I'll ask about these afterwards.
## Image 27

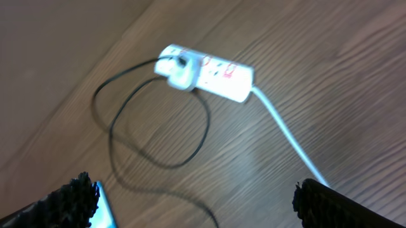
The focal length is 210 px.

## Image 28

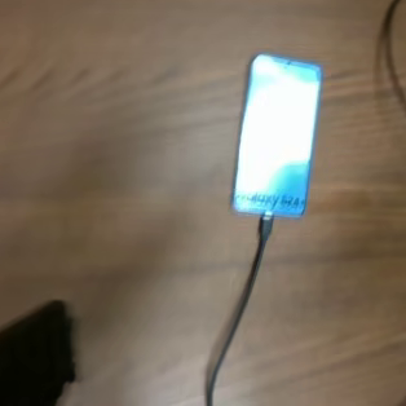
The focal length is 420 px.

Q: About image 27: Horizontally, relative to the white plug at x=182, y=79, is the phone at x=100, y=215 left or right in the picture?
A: left
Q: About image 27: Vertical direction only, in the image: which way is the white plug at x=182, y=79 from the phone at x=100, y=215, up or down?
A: up
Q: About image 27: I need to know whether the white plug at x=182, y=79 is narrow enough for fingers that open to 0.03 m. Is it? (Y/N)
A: N
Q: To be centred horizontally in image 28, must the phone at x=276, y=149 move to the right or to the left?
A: left
